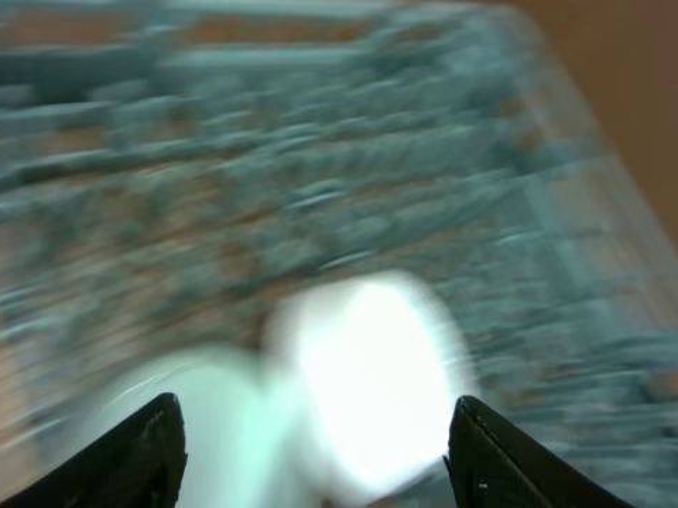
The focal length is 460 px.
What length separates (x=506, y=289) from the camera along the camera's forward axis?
1.283 ft

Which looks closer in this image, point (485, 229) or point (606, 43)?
point (485, 229)

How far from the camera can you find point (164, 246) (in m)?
0.276

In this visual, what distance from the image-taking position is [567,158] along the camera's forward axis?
43.5 cm

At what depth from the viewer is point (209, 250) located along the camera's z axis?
288mm

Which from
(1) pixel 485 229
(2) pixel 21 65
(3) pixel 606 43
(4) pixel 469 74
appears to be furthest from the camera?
(3) pixel 606 43

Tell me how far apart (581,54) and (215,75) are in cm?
44.2

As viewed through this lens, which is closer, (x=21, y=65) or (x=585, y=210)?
(x=21, y=65)

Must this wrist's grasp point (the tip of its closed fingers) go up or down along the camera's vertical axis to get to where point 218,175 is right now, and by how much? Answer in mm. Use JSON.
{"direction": "up", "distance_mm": 87}

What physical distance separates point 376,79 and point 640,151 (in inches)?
13.05

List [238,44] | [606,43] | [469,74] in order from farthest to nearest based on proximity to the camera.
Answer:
[606,43]
[469,74]
[238,44]

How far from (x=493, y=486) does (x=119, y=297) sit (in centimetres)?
23.6

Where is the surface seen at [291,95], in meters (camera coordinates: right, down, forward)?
(-0.036, -0.120, 0.345)

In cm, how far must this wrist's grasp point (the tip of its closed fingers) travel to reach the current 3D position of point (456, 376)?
26.3

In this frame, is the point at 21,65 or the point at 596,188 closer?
the point at 21,65

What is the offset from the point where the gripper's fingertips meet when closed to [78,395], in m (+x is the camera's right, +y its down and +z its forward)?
(-0.130, 0.039, 0.134)

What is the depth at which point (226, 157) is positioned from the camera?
0.312 meters

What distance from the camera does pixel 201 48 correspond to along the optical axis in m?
0.287

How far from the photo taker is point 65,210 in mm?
258

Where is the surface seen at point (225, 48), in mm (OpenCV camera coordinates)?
(-75, -136, 297)

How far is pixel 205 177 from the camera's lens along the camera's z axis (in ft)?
0.986

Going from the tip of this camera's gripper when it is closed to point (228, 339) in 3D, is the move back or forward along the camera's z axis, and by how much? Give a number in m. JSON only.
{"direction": "forward", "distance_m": 0.179}

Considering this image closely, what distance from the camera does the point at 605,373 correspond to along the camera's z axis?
0.406m

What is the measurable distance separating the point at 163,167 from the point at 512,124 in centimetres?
33.8

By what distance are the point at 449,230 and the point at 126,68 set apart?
0.267 meters

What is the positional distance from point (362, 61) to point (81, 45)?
21.2 centimetres

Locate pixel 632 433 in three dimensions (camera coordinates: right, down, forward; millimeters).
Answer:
(242, 149, 389)
